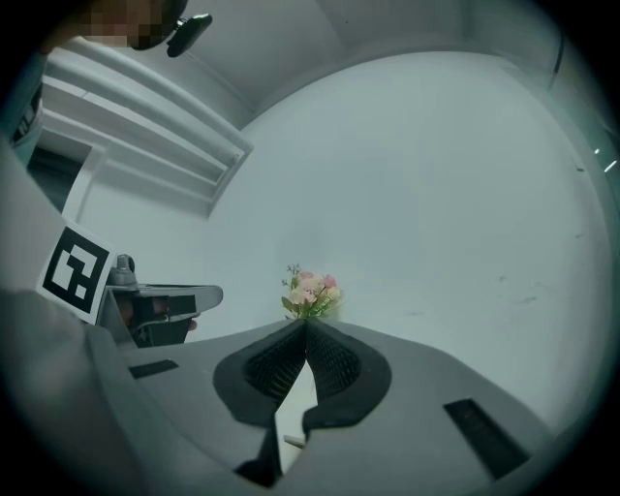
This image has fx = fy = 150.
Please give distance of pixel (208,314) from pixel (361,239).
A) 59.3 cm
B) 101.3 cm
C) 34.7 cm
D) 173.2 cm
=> B
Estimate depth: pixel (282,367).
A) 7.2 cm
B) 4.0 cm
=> A
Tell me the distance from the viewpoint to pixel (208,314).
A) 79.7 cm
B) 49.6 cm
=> A
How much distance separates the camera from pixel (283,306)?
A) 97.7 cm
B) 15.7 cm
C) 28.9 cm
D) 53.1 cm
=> D
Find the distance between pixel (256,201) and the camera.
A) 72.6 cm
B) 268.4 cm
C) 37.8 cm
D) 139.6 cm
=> A
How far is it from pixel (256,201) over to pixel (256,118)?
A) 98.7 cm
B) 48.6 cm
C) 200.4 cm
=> A
